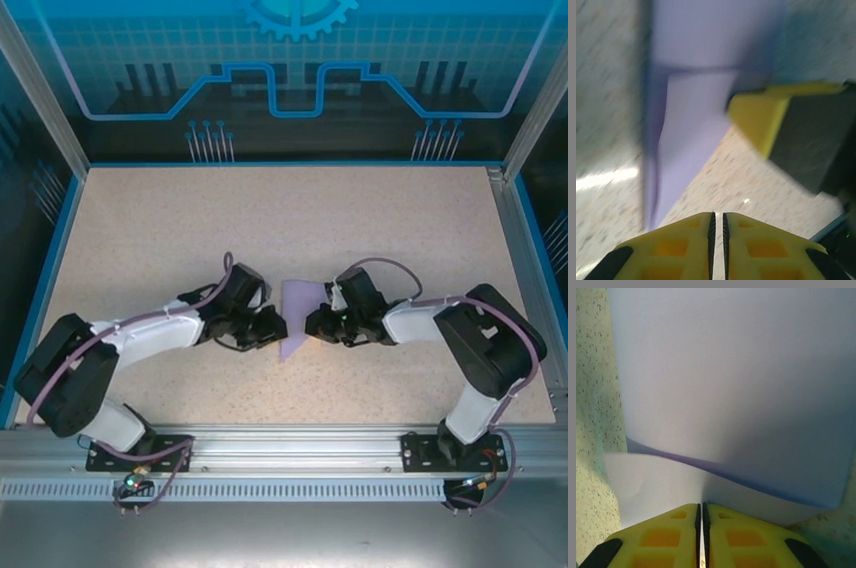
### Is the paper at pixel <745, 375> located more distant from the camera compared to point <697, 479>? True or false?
false

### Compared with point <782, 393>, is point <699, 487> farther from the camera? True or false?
true

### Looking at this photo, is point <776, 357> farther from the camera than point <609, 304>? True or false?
false

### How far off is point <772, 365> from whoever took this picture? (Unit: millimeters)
70

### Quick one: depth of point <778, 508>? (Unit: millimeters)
76

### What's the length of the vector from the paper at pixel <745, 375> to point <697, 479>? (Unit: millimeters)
49

